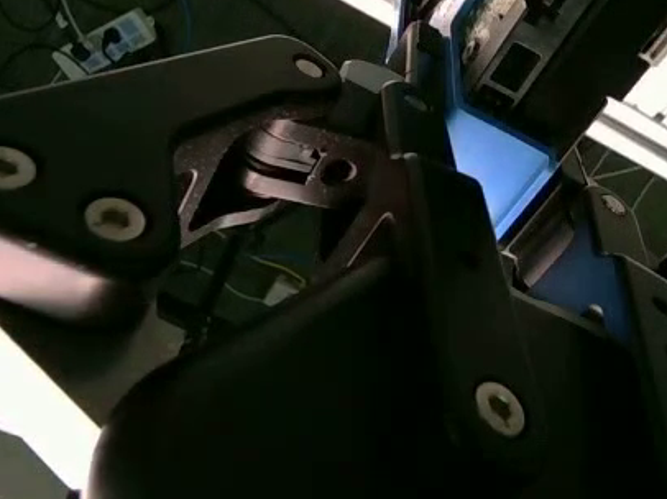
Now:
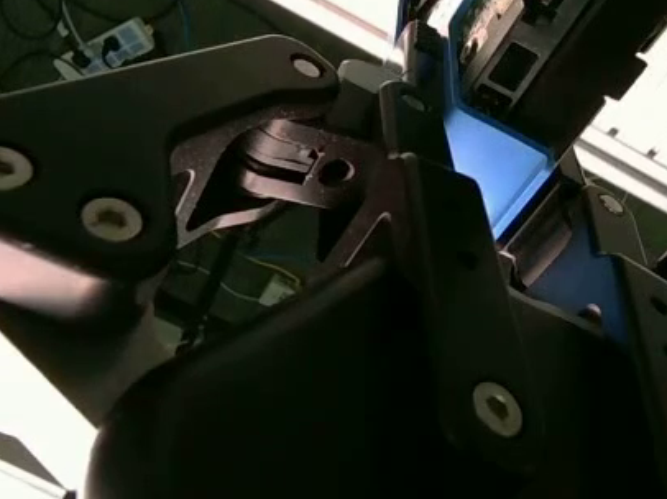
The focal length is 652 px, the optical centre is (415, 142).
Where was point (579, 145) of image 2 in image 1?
[618, 132]
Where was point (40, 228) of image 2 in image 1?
on the gripper
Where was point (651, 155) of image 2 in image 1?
out of view
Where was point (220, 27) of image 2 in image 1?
[224, 18]
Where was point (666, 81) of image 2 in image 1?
out of view
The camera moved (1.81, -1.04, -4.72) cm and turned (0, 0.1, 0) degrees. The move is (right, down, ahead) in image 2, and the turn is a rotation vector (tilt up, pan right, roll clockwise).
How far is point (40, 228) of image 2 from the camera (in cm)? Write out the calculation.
Match in image 1: it moves with the camera, so can't triangulate
Estimated depth ≈ 6.5 cm
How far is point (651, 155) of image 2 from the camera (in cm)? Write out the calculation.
Match in image 1: out of view, so can't triangulate
Estimated depth ≈ 53.8 cm
